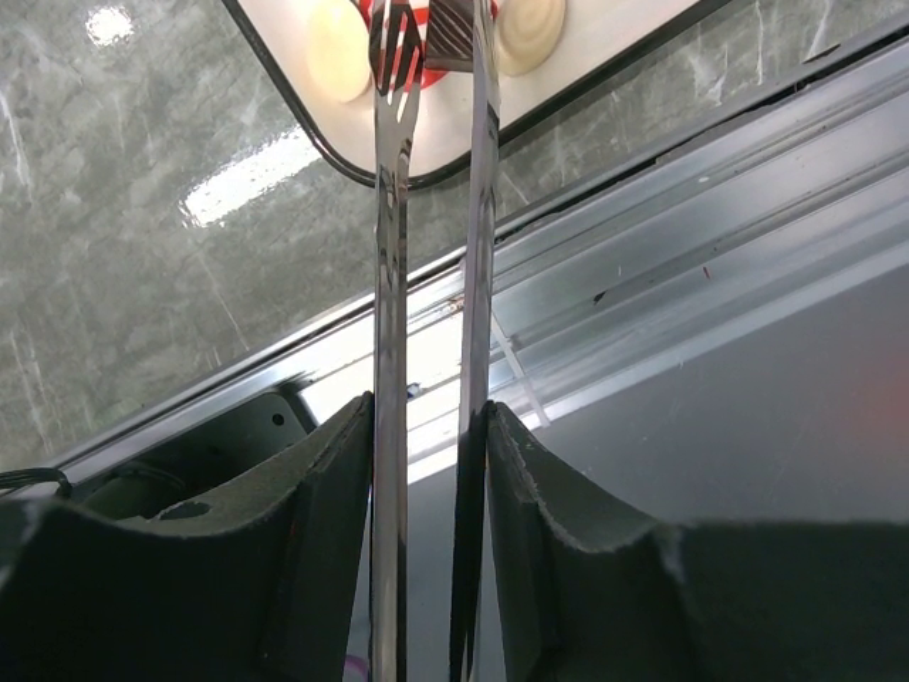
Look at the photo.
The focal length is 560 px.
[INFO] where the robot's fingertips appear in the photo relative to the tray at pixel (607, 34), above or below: below
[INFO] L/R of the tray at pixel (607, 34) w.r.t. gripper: right
